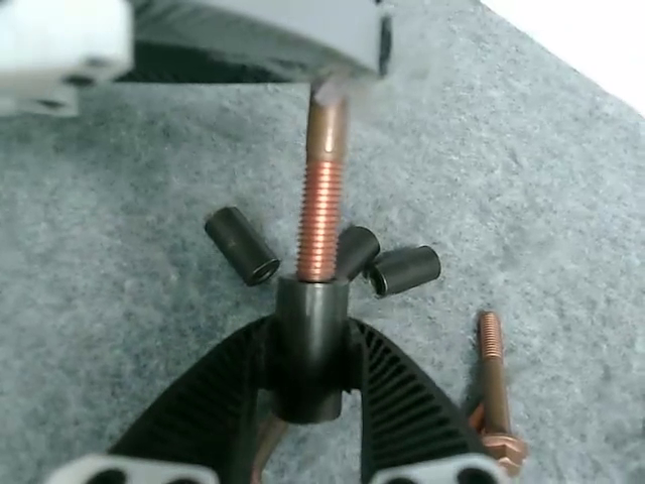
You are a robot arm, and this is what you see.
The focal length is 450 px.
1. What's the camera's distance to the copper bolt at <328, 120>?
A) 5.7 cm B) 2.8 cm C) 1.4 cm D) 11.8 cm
D)
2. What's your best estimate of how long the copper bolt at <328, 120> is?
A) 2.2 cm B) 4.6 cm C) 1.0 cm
B)
